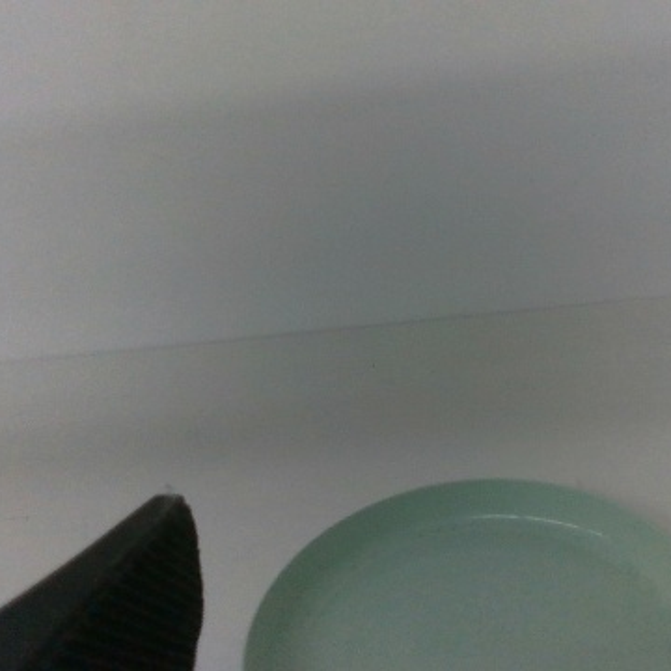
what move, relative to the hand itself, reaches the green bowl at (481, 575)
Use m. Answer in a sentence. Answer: That's 0.027 metres to the right, 0.160 metres down and 0.222 metres forward.
